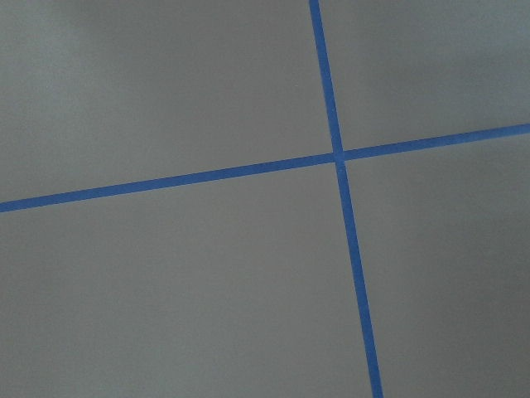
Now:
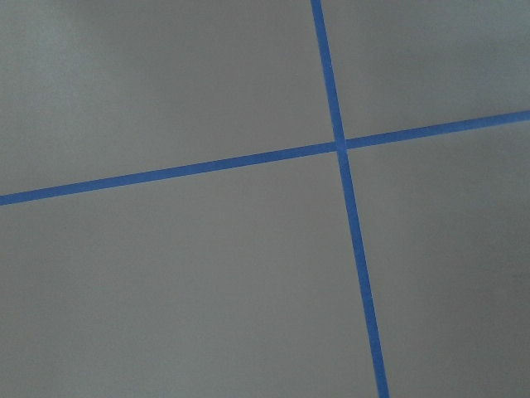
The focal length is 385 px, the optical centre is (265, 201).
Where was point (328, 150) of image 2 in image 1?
[326, 161]
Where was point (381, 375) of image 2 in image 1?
[376, 384]
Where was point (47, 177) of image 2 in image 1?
[47, 185]
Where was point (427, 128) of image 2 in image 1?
[425, 140]
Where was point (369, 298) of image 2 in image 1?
[366, 308]
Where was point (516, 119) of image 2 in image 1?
[512, 133]
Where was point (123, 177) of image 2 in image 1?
[123, 185]
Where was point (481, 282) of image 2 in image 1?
[476, 293]
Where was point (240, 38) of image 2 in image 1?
[240, 49]
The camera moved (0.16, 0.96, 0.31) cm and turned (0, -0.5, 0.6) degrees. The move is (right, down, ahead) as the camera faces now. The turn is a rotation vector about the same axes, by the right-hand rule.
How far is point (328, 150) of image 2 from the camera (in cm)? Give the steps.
Match in image 1: (326, 161)
Lens distortion: small
Without the rotation = (326, 161) rotated by (0, 0.5, -0.6) degrees = (329, 160)
Disparity in y = 160 - 150 = 10 px
Pixels from centre = 160 - 201 = -41 px
Depth = (focal length * move down - pixels from centre * move ahead) / disparity = (385 * 0.96 - (-41) * 0.31) / 10 = (369.6 - (-12.71)) / 10 = 382.31 / 10 = 38.2 cm
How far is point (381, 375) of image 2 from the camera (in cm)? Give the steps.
Match in image 1: (376, 384)
Lens distortion: small
Without the rotation = (376, 384) rotated by (0, 0.5, -0.6) degrees = (382, 383)
Disparity in y = 383 - 375 = 8 px, too small to triangulate
Depth: about 36.3 cm
